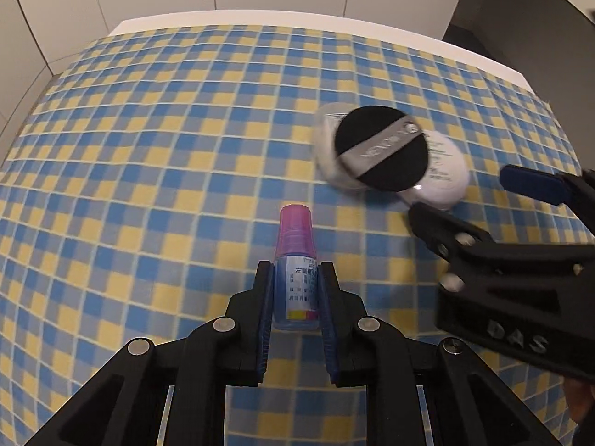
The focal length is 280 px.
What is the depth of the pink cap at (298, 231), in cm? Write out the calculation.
Actual size ≈ 1.5 cm
Endpoints: (278, 231), (311, 231)
Apparent size = 311 − 278 = 33 px
Depth = focal length × actual size / apparent size = 280 × 1.5 / 33 = 12.7 cm
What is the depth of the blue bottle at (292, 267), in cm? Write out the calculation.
Actual size ≈ 1.7 cm
Endpoints: (274, 267), (316, 267)
Apparent size = 316 − 274 = 42 px
Depth = focal length × actual size / apparent size = 280 × 1.7 / 42 = 11.3 cm
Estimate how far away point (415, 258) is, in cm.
13.9
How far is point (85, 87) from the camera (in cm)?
19.2
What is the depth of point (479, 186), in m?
0.164
